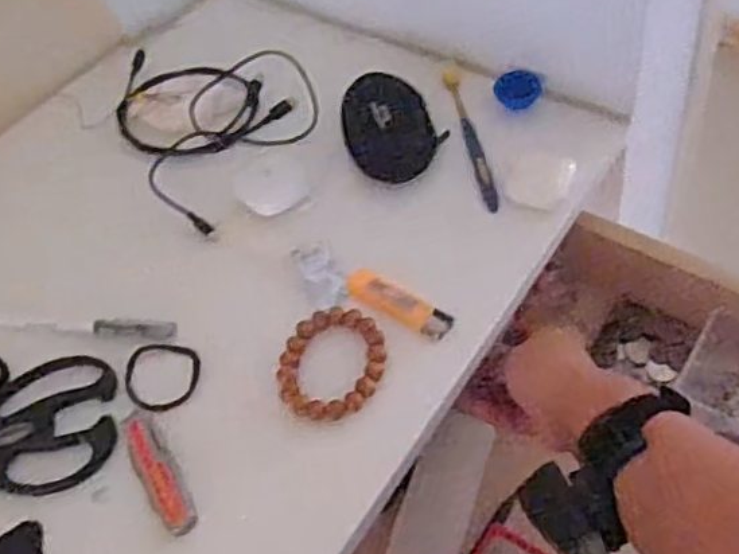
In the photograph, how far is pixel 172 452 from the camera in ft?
1.796

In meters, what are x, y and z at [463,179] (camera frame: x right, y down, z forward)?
(0.076, -0.079, 0.644)

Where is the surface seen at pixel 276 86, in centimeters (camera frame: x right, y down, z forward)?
(-8.3, -17.4, 74.0)

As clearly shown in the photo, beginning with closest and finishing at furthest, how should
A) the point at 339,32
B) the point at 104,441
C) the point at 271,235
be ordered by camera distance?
the point at 104,441 < the point at 271,235 < the point at 339,32

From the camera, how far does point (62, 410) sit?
0.584 m

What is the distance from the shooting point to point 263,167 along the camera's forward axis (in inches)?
26.49

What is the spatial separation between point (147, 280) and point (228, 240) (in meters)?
0.065

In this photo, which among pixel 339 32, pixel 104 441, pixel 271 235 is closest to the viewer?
pixel 104 441

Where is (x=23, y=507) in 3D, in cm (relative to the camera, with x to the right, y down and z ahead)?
(-21.1, 13.9, 54.9)

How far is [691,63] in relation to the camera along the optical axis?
29.64 inches

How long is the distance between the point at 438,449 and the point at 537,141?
0.260m

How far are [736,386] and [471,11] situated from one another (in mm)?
402

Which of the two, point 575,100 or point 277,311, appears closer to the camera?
point 277,311

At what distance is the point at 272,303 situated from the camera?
1.988ft

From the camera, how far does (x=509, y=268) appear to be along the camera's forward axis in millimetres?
583

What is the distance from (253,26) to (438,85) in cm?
20.4

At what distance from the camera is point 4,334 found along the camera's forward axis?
24.67 inches

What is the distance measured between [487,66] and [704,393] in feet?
1.114

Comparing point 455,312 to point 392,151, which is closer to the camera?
point 455,312

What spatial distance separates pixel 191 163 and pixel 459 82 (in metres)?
0.245

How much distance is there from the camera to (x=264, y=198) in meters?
0.658

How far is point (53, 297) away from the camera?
2.087 feet

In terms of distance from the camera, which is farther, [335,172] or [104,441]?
[335,172]
